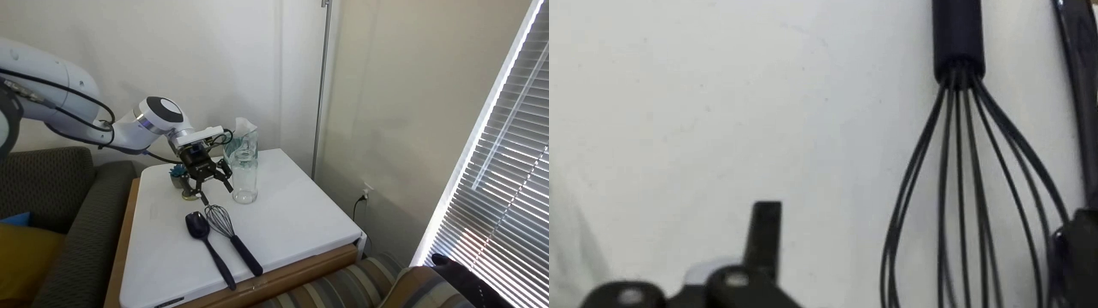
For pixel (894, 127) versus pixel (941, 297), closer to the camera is pixel (941, 297).
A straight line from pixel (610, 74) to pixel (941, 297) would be 7 inches long.
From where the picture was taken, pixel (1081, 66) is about 11 inches away.
